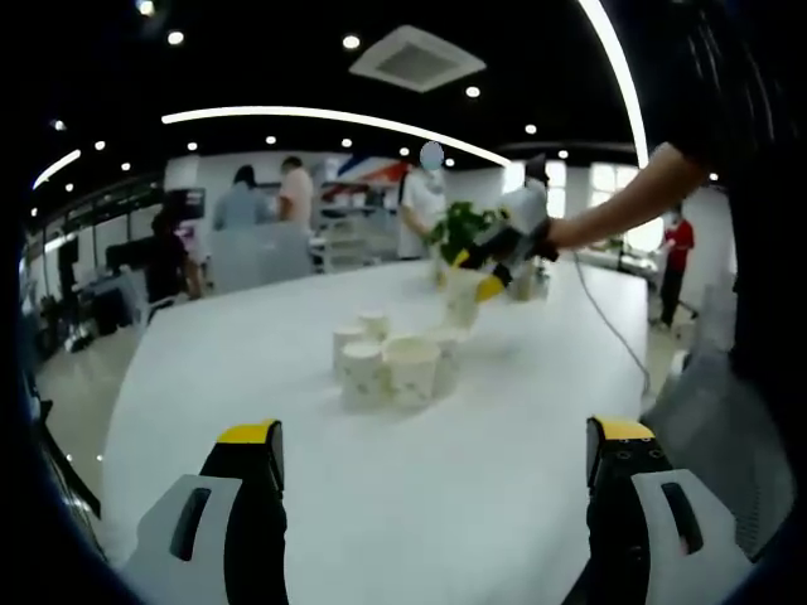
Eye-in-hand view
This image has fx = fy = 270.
width of the white paper cup located at (410, 356) in scene (cm): 6.1
camera-to-white paper cup located at (410, 356) distance (cm): 34.7
max dimension of the white paper cup located at (410, 356) (cm): 9.8
